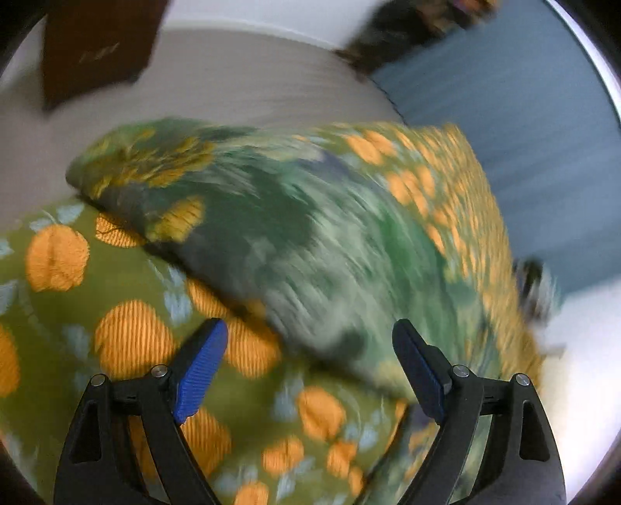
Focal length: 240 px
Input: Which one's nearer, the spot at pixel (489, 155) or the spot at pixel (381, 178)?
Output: The spot at pixel (381, 178) is in front.
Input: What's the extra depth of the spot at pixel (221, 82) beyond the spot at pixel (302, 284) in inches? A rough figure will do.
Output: The spot at pixel (221, 82) is farther by 26 in.
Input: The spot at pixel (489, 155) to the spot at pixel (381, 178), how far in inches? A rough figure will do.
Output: Roughly 85 in.
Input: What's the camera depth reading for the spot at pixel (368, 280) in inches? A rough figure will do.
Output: Depth: 6 in.
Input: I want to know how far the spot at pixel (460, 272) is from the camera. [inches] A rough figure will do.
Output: The depth is 14 in.
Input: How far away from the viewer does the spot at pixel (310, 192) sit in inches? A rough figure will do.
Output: I'd say 6 in.
